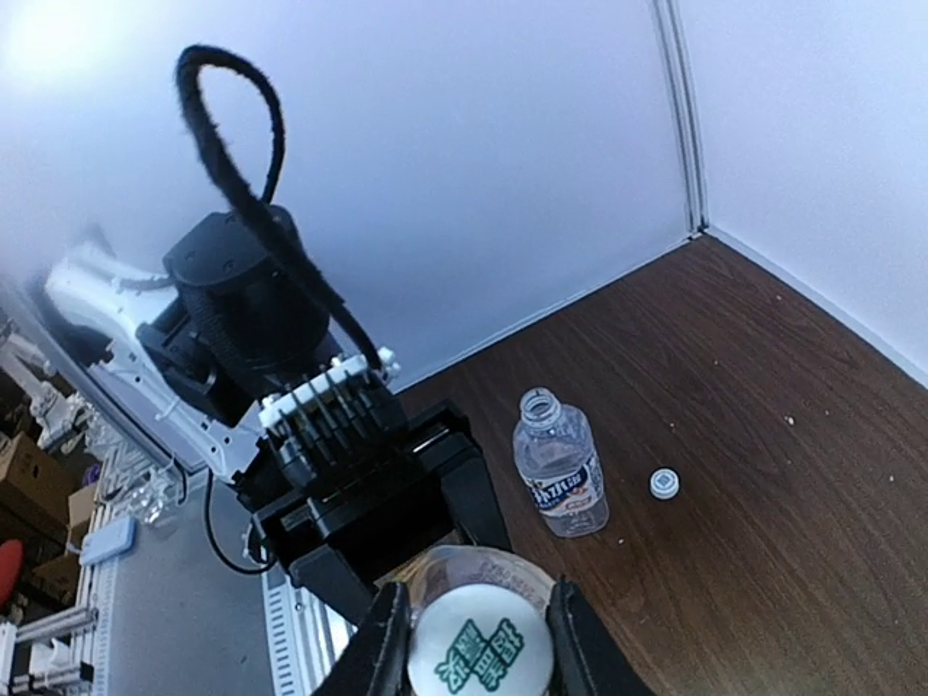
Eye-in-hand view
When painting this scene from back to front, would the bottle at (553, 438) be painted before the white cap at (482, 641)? yes
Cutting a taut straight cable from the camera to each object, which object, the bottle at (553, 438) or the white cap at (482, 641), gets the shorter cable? the white cap
